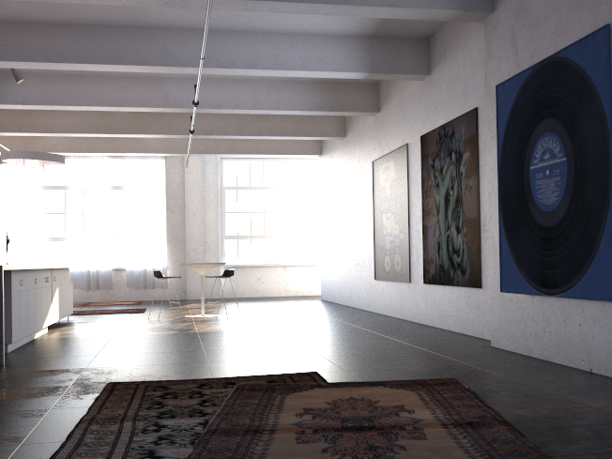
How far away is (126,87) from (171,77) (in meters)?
0.73

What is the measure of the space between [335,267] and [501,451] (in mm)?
14548

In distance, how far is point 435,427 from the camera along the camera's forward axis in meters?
4.38

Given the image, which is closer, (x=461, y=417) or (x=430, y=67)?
(x=461, y=417)

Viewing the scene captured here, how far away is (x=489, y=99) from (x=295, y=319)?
5946 mm

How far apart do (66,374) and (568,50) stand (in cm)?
511

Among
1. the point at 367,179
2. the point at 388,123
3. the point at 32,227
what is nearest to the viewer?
the point at 388,123

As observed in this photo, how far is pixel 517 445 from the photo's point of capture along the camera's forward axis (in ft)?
12.8

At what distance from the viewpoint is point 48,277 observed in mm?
11974

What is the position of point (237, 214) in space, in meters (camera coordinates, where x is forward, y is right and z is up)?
(22.61, -1.82, 0.40)

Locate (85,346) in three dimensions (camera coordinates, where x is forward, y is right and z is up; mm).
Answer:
(9806, -2533, -1359)

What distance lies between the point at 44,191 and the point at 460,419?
18761mm

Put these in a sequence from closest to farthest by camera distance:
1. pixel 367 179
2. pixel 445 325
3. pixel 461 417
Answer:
pixel 461 417 < pixel 445 325 < pixel 367 179

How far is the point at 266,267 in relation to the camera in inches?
888

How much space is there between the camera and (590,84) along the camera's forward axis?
6471 millimetres

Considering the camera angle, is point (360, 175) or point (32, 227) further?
point (32, 227)

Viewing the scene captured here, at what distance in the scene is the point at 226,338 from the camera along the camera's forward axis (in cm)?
1041

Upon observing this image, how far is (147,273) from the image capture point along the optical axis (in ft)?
71.2

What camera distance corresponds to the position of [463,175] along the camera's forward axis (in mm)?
10101

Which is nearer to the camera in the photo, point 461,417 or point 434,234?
point 461,417

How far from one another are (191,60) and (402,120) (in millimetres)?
3566

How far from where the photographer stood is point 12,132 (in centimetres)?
1615

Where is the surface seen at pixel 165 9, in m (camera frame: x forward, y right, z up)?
(10.11, -1.66, 2.62)
